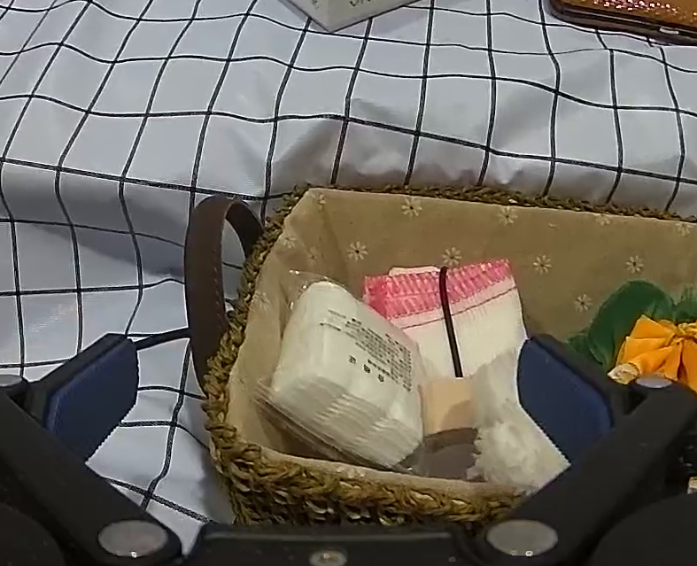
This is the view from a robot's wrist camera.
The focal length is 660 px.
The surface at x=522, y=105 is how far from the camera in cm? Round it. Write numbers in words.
thirty-one centimetres
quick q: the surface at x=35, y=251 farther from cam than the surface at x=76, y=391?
yes
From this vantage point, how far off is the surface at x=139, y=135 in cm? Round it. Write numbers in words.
thirty-one centimetres
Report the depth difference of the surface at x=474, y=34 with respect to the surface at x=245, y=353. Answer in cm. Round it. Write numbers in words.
fourteen centimetres
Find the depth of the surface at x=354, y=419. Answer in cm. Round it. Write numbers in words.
twenty-one centimetres
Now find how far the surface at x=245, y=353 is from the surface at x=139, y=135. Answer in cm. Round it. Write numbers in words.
sixteen centimetres
